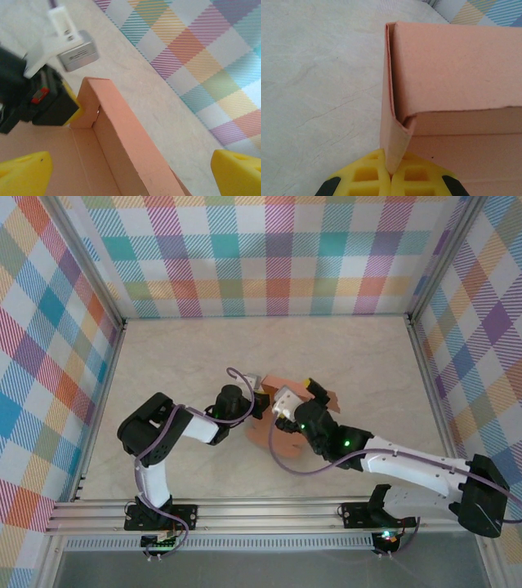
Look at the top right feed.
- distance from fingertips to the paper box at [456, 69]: 6.4 cm.
